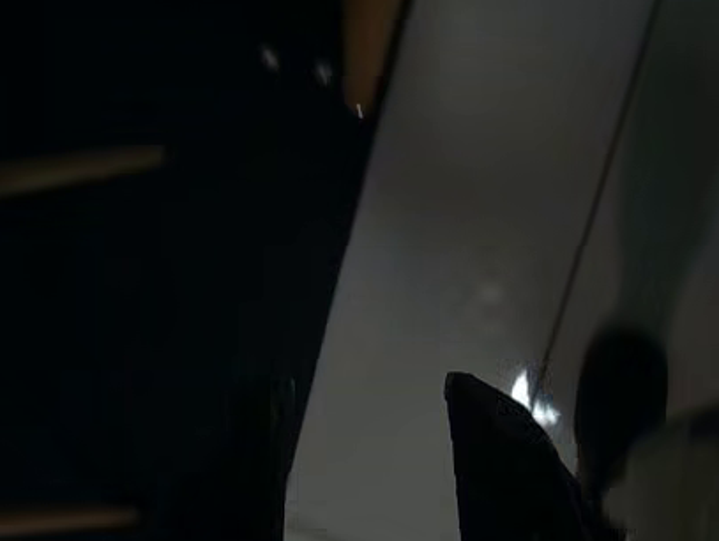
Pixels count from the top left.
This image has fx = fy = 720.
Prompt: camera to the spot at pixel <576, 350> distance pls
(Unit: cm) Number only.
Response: 61.5

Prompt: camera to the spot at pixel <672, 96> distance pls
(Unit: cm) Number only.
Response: 59.0

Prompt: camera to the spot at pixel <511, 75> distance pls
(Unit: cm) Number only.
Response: 60.4

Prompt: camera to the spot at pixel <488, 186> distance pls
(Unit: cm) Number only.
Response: 61.4

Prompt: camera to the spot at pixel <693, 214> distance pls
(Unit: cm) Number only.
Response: 59.5

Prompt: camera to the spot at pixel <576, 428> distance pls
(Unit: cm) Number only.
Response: 62.2

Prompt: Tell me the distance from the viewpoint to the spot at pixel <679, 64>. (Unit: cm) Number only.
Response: 58.8

